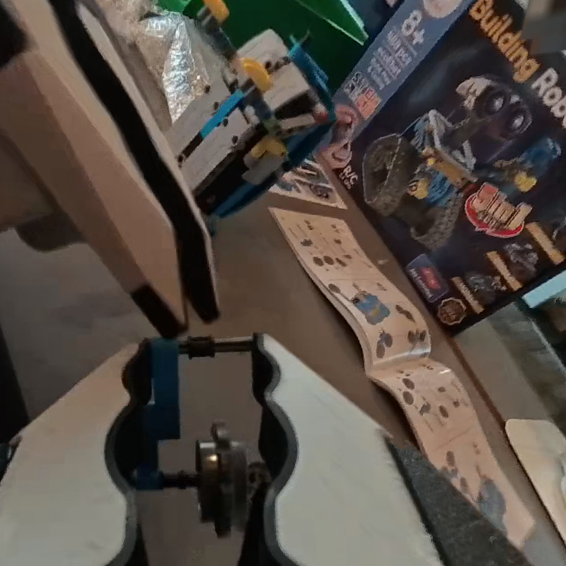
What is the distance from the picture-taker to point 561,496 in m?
0.528

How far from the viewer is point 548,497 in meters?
0.504

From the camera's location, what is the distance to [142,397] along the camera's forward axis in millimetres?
121

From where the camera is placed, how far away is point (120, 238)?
0.109m

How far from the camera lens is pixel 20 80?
0.100 meters

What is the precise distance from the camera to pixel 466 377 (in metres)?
0.562

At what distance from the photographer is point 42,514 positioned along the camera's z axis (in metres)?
0.066

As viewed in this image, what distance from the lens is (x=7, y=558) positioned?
58mm

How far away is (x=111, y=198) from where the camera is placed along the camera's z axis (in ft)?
0.357
